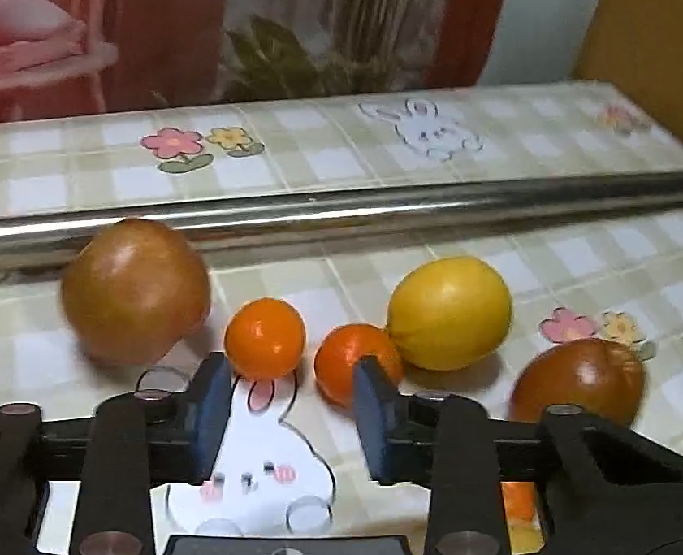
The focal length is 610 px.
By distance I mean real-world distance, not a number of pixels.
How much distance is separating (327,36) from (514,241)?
1.288ft

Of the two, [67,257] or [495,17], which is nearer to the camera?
[67,257]

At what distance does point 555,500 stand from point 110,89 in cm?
61.1

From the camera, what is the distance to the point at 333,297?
0.33 meters

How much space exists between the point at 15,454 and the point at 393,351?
0.21 meters

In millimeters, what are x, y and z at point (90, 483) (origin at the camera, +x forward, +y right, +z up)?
(75, -34, -29)

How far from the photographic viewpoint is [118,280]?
23.3cm

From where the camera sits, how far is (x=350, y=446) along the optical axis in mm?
265

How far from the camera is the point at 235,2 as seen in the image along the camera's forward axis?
0.58 metres

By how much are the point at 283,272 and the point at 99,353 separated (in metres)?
0.12

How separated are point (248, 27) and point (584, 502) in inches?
24.73

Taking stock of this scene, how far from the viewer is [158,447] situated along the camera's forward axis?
0.329 ft

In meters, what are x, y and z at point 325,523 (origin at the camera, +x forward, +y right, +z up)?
(0.236, -0.005, -0.101)

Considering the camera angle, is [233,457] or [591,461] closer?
[591,461]

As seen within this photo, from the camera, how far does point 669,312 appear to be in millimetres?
373

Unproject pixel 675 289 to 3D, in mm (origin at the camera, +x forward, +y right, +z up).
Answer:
(394, 242, -13)

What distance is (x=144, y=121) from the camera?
0.41 metres

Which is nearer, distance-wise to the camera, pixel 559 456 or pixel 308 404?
pixel 559 456

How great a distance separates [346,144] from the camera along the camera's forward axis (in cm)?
43.6

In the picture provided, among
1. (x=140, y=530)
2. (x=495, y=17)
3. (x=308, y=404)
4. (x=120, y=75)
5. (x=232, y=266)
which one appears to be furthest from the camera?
(x=495, y=17)

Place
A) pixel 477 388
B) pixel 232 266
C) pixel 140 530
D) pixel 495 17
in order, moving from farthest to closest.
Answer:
pixel 495 17 → pixel 232 266 → pixel 477 388 → pixel 140 530

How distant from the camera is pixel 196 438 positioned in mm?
104

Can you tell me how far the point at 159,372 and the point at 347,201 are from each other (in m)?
0.14
